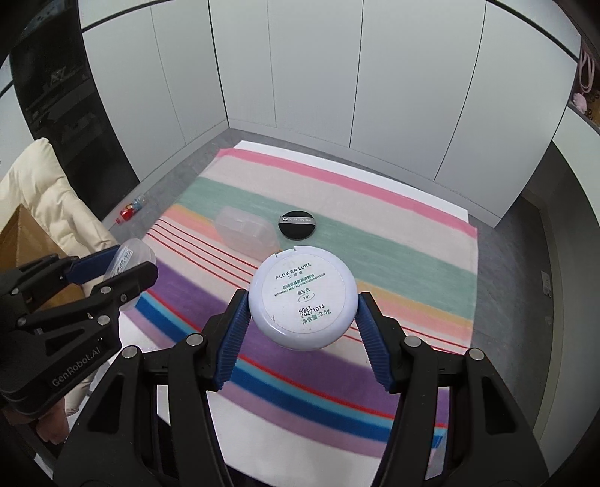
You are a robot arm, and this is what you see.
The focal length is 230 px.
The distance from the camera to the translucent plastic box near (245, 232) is 10 in.
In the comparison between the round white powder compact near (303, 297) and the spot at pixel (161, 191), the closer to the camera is the round white powder compact near (303, 297).
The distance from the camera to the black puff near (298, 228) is 14 in.
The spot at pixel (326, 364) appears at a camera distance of 10 in.
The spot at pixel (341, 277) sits 5 in from the camera.
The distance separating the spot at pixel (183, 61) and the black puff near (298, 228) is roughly 50 in.
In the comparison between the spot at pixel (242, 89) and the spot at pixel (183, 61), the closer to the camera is the spot at pixel (183, 61).
